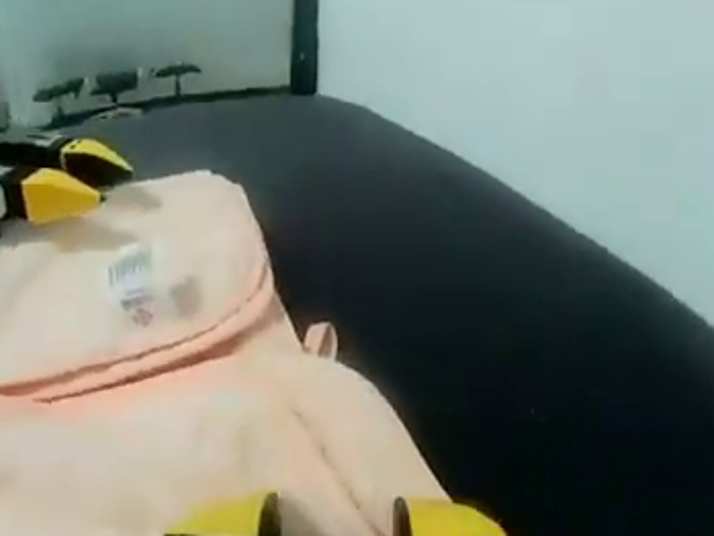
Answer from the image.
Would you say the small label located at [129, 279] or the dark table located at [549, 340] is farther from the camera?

the dark table

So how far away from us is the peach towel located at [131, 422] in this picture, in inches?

5.3 inches

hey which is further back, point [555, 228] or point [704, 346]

point [555, 228]

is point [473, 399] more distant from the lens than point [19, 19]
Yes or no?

no

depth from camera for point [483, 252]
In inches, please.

12.2 inches

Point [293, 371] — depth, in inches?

6.4 inches

